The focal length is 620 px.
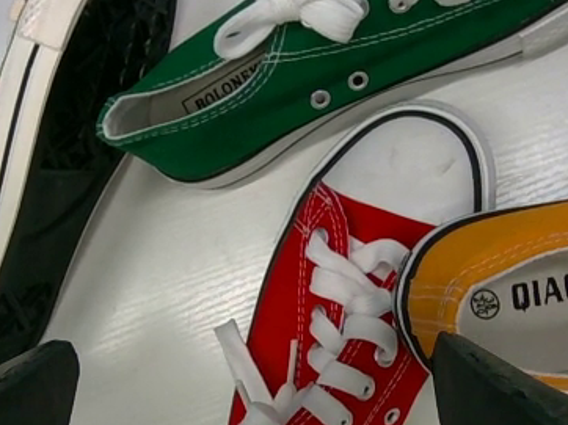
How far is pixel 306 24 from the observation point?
235 millimetres

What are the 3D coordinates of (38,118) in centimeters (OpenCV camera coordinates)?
(-9.8, -3.7, 25.0)

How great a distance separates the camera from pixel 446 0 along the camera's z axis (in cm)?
23.6

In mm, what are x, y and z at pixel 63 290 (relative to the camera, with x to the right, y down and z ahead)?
(-120, 43, 333)

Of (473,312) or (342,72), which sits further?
(342,72)

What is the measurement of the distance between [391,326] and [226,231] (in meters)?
0.109

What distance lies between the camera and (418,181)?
250 mm

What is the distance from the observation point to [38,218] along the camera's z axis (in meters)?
0.279

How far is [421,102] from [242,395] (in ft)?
0.459

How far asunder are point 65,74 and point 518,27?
18.6 centimetres

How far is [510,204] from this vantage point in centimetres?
28.2

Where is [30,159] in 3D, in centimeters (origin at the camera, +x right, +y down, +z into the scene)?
(-10.4, -2.2, 25.5)

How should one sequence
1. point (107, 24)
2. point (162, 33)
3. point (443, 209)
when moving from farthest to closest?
point (162, 33), point (107, 24), point (443, 209)

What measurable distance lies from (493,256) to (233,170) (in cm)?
14.0

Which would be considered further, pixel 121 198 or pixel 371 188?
pixel 121 198

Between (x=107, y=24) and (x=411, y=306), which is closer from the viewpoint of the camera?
(x=411, y=306)

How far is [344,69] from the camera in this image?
25.8 cm

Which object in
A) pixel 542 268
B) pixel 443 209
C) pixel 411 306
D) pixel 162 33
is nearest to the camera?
pixel 411 306

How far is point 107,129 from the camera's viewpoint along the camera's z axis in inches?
9.85

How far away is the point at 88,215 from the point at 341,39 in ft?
0.521

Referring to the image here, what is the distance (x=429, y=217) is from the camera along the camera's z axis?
0.248m

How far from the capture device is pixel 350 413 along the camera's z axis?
23.0cm

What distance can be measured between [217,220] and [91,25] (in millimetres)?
108
